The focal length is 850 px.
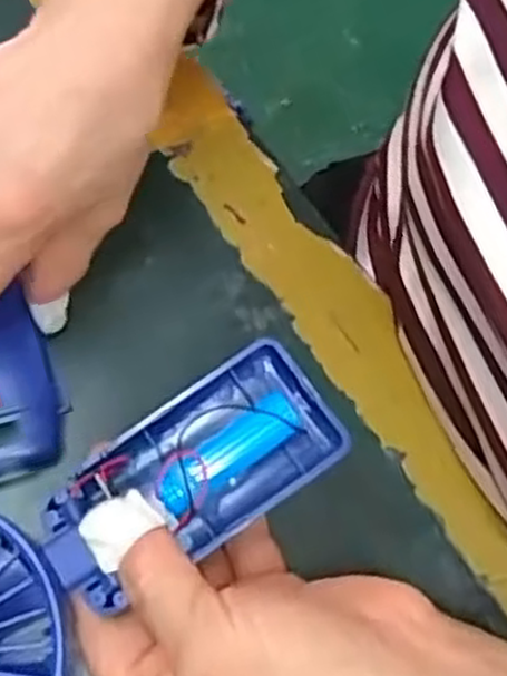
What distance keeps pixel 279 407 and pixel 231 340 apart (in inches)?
2.01

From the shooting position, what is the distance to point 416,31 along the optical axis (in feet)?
4.36

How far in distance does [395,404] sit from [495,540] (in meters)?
0.06

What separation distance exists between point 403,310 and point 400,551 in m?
0.09

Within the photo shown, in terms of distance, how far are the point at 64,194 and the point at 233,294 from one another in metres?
0.10

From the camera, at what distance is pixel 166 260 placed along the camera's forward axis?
1.072 feet

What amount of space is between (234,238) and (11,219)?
111 millimetres

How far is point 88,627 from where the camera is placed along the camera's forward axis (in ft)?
0.87

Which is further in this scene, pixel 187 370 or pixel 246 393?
pixel 187 370

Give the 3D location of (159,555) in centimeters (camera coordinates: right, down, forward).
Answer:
(-2.6, 5.9, 24.4)

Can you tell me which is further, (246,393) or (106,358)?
(106,358)

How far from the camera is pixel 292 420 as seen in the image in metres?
0.28

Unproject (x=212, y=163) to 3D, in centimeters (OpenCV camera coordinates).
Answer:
(-1.7, -7.2, 34.8)

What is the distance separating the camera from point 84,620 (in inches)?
10.49

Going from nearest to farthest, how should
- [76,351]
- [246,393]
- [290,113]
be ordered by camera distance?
[246,393]
[76,351]
[290,113]

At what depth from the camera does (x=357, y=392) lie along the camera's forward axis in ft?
1.07

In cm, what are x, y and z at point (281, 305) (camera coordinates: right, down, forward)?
(1.0, -1.3, 33.3)

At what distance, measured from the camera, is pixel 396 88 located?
4.367 feet

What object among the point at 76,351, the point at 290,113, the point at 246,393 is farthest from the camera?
the point at 290,113

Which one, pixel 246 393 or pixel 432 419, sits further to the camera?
pixel 432 419

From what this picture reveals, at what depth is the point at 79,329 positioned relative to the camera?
31.4cm

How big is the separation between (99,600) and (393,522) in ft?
0.36

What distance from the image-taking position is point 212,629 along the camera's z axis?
0.22 meters
